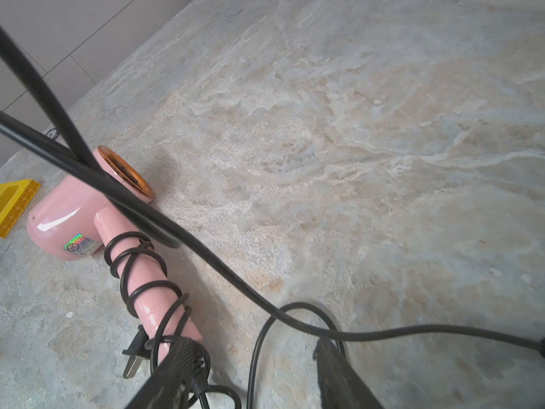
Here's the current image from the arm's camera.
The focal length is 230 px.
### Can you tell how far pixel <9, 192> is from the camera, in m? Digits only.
0.366

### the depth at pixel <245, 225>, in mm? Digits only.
242

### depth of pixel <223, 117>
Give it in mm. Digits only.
331

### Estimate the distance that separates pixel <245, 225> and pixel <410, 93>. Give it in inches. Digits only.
8.9

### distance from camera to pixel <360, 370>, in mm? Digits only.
167

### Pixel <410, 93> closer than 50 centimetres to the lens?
yes

